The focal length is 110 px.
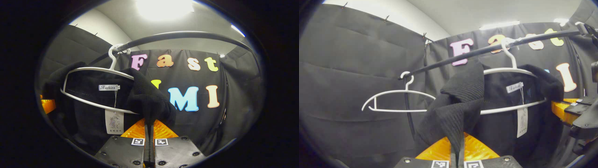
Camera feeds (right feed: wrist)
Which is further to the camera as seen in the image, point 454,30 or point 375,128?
point 454,30

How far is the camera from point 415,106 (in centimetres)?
110.8

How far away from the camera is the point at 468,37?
1.20 meters

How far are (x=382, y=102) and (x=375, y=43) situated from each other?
0.63 meters

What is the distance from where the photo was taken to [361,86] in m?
0.67

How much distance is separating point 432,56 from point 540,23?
1.43 metres

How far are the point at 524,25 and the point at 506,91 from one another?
1.23 metres

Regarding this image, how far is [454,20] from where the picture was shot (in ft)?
6.93

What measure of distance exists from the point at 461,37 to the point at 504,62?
65.0 centimetres

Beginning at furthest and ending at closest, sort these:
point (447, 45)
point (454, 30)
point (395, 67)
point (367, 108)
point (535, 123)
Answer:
point (454, 30) → point (447, 45) → point (395, 67) → point (367, 108) → point (535, 123)

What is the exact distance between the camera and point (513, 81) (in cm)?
23.2

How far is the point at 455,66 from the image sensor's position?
1.21m

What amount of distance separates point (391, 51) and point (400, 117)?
764 millimetres

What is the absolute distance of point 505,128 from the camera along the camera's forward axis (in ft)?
0.67

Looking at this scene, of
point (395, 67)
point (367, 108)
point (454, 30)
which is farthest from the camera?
point (454, 30)

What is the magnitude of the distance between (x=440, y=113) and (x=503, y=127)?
6.58 inches

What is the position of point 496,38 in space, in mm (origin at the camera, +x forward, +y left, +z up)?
(1035, -522, 573)

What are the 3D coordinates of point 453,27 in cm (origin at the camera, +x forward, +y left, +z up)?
(231.5, -9.2, 154.4)

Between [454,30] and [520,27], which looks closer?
[520,27]

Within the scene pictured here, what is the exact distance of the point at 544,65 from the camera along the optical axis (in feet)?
2.21

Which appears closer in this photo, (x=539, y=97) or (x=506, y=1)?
(x=539, y=97)

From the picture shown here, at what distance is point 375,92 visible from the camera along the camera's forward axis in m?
0.77

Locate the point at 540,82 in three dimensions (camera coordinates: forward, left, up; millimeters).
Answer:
(205, -227, 0)
